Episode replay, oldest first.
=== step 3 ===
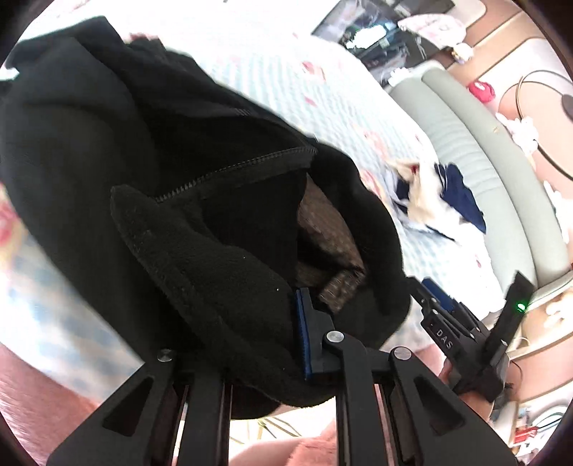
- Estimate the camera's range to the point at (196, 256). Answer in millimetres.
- The point at (196, 256) sits about 81 millimetres away.
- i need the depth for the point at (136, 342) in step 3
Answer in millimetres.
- Depth: 76 millimetres.
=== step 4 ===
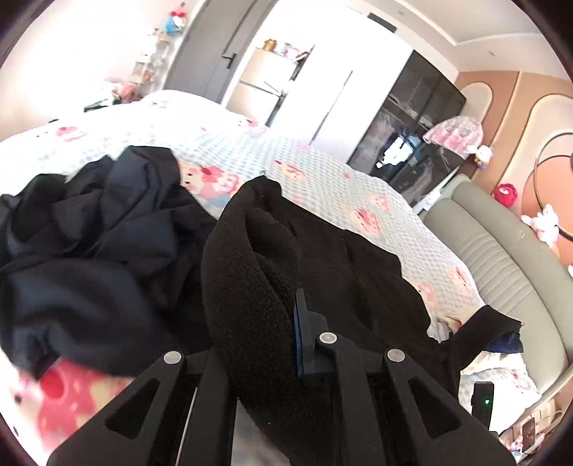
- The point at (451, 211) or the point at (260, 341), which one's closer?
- The point at (260, 341), I think.
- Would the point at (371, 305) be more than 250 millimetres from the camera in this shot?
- Yes.
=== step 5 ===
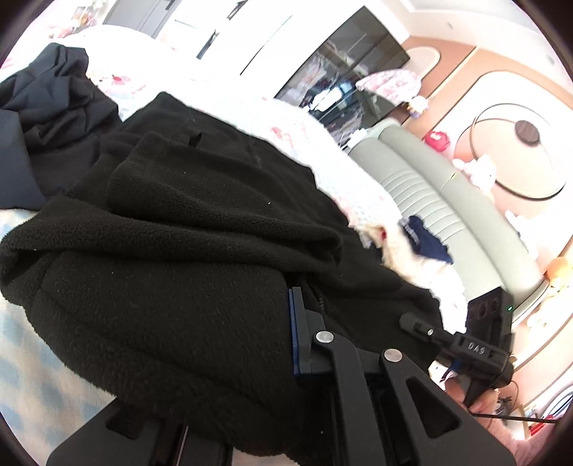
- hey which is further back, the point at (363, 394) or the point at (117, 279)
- The more distant is the point at (117, 279).
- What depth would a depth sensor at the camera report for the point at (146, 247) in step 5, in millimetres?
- Depth: 91 millimetres.
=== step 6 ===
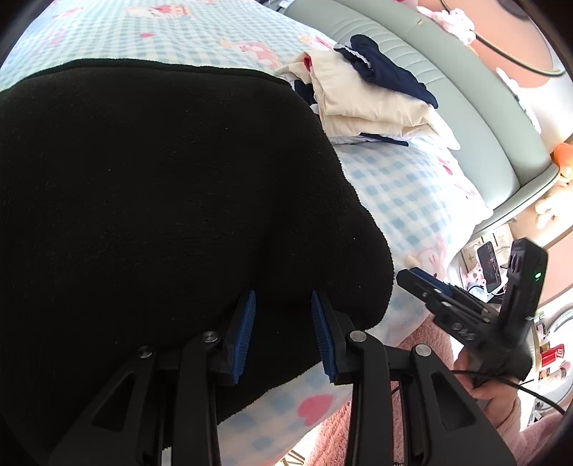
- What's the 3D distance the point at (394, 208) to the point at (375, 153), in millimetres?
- My estimate is 114 millimetres.
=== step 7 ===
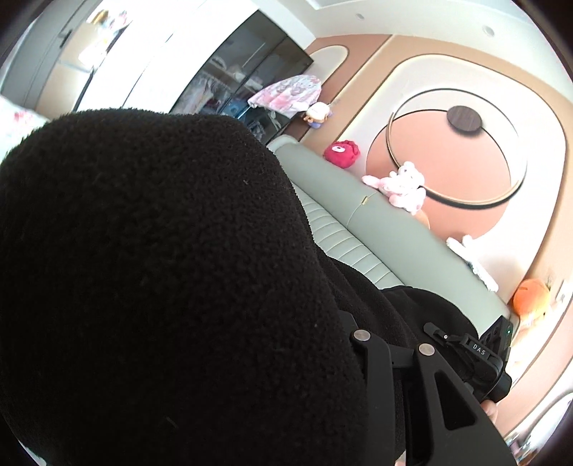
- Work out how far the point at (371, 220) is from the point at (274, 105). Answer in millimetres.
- Estimated: 1222 millimetres.
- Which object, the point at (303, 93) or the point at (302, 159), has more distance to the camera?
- The point at (303, 93) is farther.
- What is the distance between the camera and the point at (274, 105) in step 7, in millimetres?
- 1472 millimetres.
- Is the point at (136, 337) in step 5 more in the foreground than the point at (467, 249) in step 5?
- Yes.
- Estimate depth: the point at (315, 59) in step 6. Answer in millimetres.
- Estimated at 251 millimetres.
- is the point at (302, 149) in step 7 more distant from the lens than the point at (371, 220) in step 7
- Yes.
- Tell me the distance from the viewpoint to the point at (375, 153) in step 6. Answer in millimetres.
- It's roughly 314 millimetres from the lens.
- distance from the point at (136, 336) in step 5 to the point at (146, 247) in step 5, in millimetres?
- About 45 millimetres.
